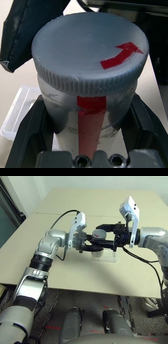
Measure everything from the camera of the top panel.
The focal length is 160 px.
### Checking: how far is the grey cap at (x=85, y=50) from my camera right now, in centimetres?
7 centimetres, roughly.

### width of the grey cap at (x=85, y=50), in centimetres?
It's about 5 centimetres across.

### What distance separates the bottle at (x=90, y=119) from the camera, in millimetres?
Maybe 80 millimetres.

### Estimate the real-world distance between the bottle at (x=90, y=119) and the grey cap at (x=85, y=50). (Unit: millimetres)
approx 34 millimetres

